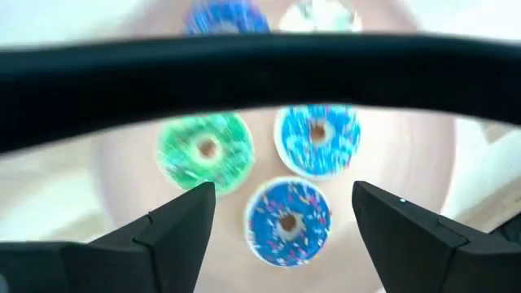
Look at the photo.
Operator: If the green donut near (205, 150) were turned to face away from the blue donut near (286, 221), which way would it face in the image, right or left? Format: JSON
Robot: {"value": "left"}
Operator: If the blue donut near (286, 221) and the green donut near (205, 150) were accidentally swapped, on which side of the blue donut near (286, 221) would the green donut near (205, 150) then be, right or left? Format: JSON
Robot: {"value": "right"}
